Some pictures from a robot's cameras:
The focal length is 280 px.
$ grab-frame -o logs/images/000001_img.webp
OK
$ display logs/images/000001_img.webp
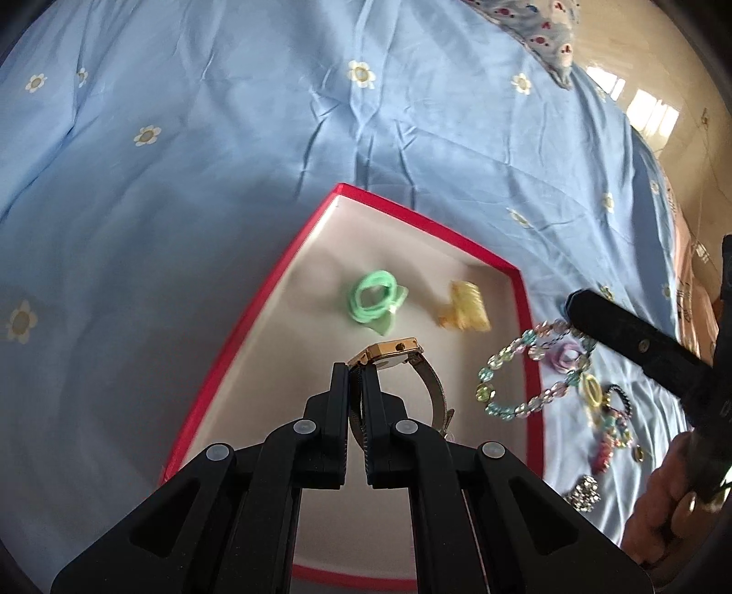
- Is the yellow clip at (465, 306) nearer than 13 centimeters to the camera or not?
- No
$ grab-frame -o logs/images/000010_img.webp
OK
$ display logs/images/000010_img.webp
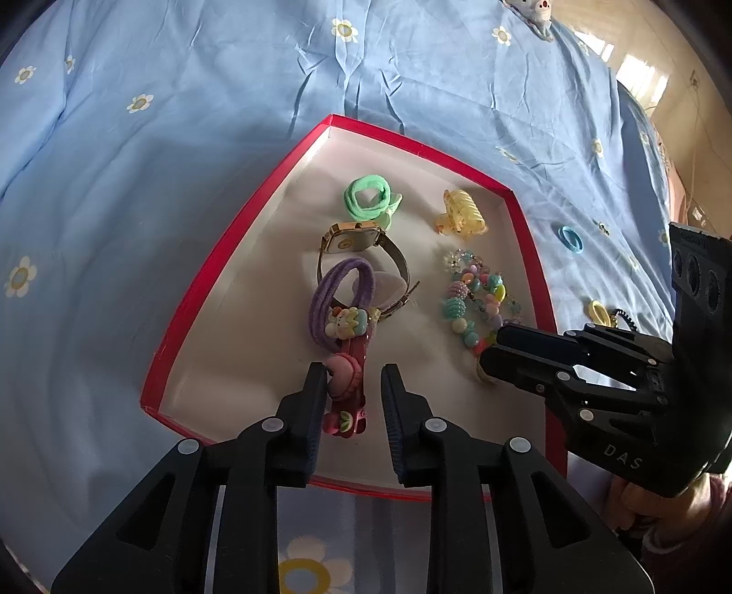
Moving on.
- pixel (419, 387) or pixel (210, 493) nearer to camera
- Pixel (210, 493) is nearer.
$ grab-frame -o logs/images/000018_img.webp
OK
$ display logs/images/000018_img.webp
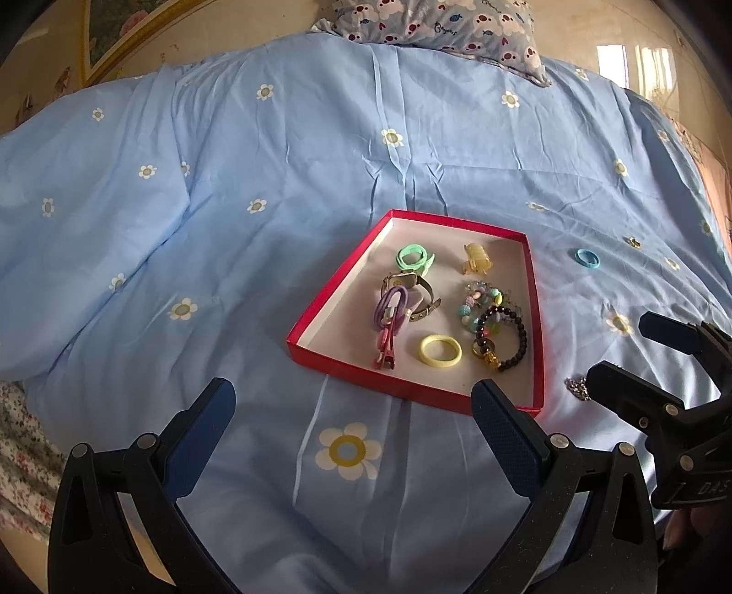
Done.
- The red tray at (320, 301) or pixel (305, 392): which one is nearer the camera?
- The closer one is pixel (305, 392).
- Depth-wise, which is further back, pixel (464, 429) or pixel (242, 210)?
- Pixel (242, 210) is further.
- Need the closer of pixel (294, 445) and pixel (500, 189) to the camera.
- Pixel (294, 445) is closer to the camera.
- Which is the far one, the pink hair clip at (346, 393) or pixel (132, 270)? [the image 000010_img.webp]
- Pixel (132, 270) is the more distant one.
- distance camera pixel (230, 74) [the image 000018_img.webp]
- I'd say 50.3 centimeters.
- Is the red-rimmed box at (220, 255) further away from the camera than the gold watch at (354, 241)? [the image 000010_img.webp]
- No
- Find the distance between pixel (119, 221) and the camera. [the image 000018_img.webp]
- Roughly 45.6 centimeters.
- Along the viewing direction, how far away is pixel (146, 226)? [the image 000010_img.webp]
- I'd estimate 16.4 centimeters.
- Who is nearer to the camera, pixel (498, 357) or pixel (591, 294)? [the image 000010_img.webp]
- It's pixel (498, 357).
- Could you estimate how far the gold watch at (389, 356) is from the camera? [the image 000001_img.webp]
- Somewhere near 12.7 centimeters.
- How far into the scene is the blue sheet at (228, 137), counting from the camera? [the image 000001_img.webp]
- 31.3 centimeters from the camera.
